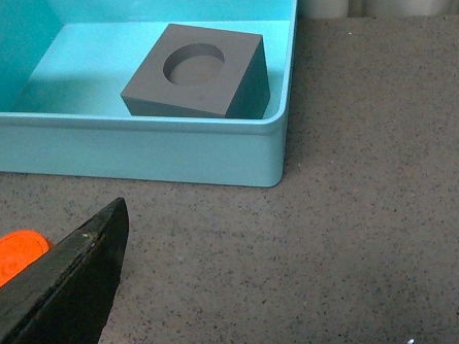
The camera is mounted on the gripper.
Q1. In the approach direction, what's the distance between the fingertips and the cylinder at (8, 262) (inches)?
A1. 3.5

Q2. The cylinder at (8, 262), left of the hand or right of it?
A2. left

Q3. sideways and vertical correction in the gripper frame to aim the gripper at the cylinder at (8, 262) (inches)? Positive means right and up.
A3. -6.1, -4.9

